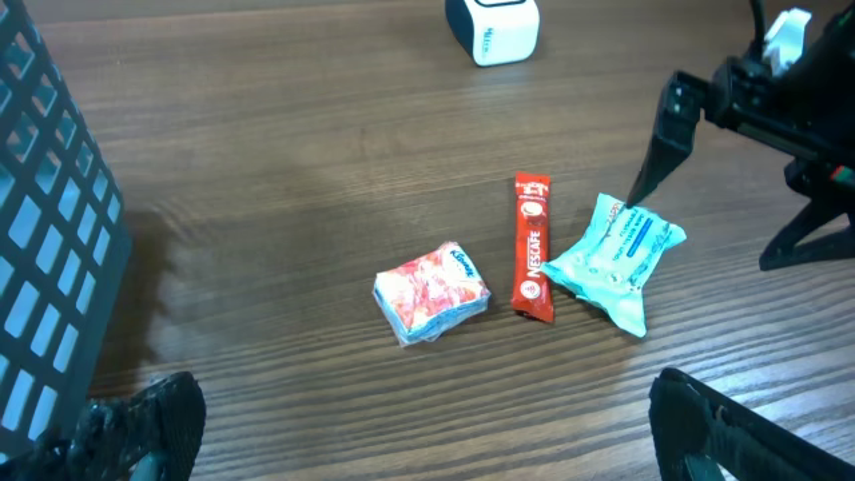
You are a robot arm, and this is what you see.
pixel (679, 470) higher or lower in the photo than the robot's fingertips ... lower
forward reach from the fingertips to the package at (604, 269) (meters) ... 0.209
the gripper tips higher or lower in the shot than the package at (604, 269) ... lower
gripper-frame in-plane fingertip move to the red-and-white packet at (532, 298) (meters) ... right by 0.077, down by 0.108
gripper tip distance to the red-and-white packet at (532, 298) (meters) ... 0.240
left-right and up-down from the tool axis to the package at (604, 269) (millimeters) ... right by 130, down by 87
